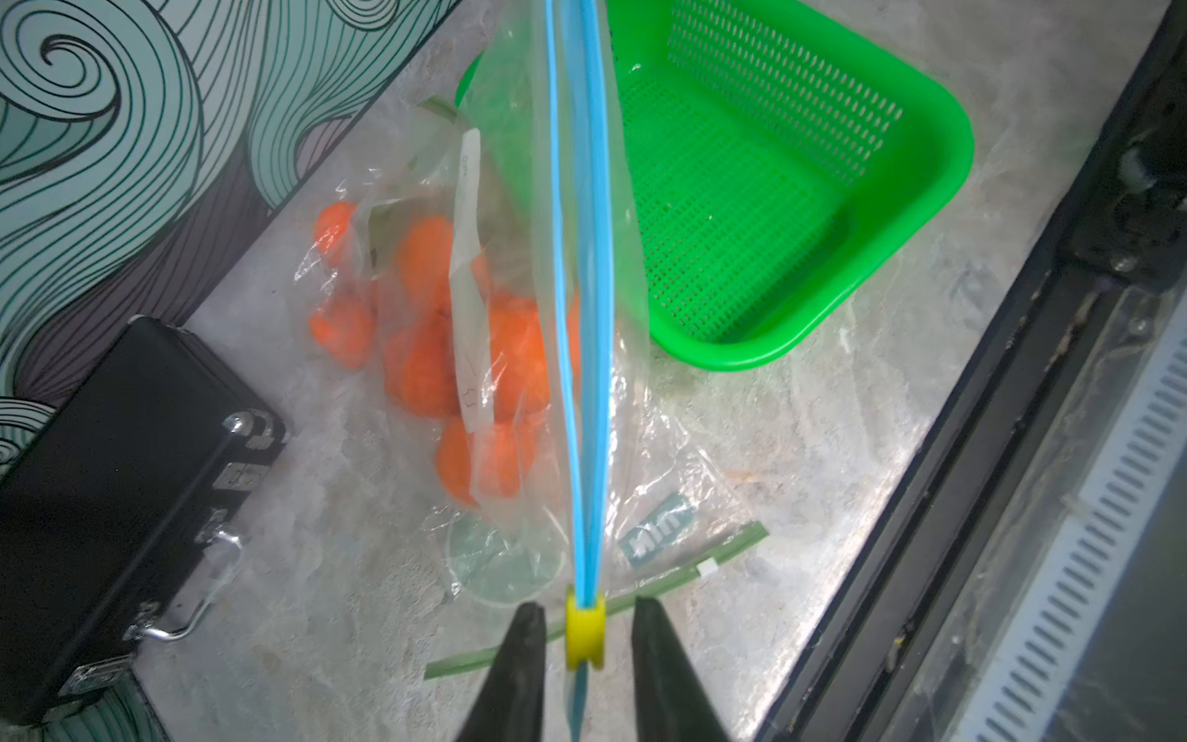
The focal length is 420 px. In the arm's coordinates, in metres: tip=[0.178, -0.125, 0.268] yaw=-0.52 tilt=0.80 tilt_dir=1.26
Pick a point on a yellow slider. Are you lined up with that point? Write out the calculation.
Yellow slider: pixel (585, 632)
Spot straight below the gripper: (586, 613)
Gap right in the image ~ 0.001 m
Gap up in the image ~ -0.002 m
Image right, in the arm's axes = (cos(yaw), sin(yaw)) = (cos(-0.52), sin(-0.52)) = (0.868, -0.497)
Image up, in the arm's axes = (-sin(yaw), cos(yaw)) = (0.497, 0.868)
Move = gap right * image right + gap up * image up = 0.001 * (0.868, -0.497) + (-0.002) * (0.497, 0.868) = (0.000, -0.002) m
New position = tip + move = (0.178, -0.125) + (0.000, -0.002) = (0.178, -0.127) m
Distance to move = sqrt(0.000**2 + (-0.002)**2) = 0.002 m
Lined up (within 0.02 m)? 0.002 < 0.02, so yes
